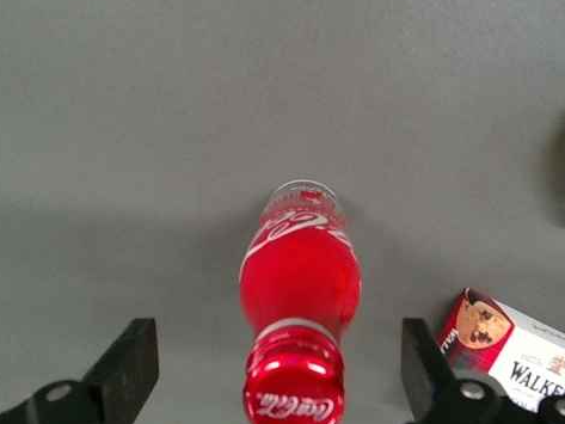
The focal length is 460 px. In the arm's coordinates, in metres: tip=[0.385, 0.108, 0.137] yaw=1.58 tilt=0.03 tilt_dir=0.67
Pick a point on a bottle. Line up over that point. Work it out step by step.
Bottle: pixel (299, 297)
Spot straight below the gripper: (274, 330)
Error right in the image ~ 0.009 m
Error up in the image ~ 0.010 m
Image right, in the arm's axes = (cos(yaw), sin(yaw)) = (cos(1.58), sin(1.58)) = (-0.009, 1.000)
Image up, in the arm's axes = (-sin(yaw), cos(yaw)) = (-1.000, -0.009)
Move = error right * image right + error up * image up = 0.009 * (-0.009, 1.000) + 0.010 * (-1.000, -0.009) = (-0.010, 0.009) m
New position = tip + move = (0.385, 0.108) + (-0.010, 0.009) = (0.375, 0.117) m
Length of the move = sqrt((-0.010)**2 + 0.009**2) = 0.013 m
Lined up before the move (within 0.02 m)? 0.013 < 0.02, so yes
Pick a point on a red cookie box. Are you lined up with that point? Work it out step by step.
Red cookie box: pixel (553, 370)
Spot straight below the gripper: (274, 330)
Error right in the image ~ 0.163 m
Error up in the image ~ -0.091 m
Image right, in the arm's axes = (cos(yaw), sin(yaw)) = (cos(1.58), sin(1.58)) = (-0.009, 1.000)
Image up, in the arm's axes = (-sin(yaw), cos(yaw)) = (-1.000, -0.009)
Move = error right * image right + error up * image up = 0.163 * (-0.009, 1.000) + (-0.091) * (-1.000, -0.009) = (0.090, 0.164) m
New position = tip + move = (0.385, 0.108) + (0.090, 0.164) = (0.475, 0.272) m
Length of the move = sqrt(0.090**2 + 0.164**2) = 0.187 m
Lined up (within 0.02 m)? 0.187 >= 0.02, so no
